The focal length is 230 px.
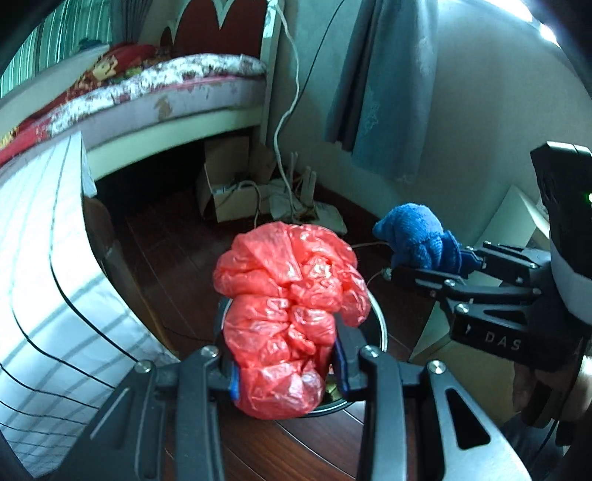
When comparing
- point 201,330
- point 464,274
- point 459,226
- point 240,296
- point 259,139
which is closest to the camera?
point 240,296

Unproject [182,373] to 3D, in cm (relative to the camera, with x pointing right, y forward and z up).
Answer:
(-3.5, 6.0, -4.0)

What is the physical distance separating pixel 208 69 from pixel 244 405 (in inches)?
33.39

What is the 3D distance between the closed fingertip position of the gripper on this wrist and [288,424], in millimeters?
406

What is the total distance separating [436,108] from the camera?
440 millimetres

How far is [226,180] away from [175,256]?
42.6cm

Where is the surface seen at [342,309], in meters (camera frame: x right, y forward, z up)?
(0.026, 0.104, -0.027)

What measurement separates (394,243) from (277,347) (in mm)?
117

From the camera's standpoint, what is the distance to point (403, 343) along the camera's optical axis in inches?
20.71

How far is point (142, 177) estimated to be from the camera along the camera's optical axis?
2.469ft

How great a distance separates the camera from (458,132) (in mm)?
430

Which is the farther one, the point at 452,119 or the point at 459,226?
the point at 459,226

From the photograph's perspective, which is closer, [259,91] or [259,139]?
[259,91]

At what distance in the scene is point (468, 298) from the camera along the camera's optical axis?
3.67 inches

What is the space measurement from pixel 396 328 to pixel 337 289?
572 millimetres

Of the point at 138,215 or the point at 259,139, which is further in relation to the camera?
the point at 259,139

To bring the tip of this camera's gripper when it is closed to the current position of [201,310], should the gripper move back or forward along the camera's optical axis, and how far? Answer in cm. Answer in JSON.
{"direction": "forward", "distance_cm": 40.8}

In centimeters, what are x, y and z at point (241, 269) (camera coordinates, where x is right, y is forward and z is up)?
(-2.1, 10.0, -0.8)

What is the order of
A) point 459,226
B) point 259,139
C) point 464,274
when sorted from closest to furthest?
point 464,274 → point 459,226 → point 259,139

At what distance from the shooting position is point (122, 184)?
696 mm

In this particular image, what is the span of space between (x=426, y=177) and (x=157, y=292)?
0.861 meters

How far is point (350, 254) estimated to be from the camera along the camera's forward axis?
0.118 meters

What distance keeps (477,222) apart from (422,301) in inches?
12.26

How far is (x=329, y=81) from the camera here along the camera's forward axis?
611 mm

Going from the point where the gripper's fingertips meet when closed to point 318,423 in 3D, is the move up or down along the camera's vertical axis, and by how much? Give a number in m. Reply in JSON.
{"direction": "down", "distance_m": 0.329}

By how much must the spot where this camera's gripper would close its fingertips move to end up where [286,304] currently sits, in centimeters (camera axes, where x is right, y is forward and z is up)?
(0.0, -4.1, 1.4)

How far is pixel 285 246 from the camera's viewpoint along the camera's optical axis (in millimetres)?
102
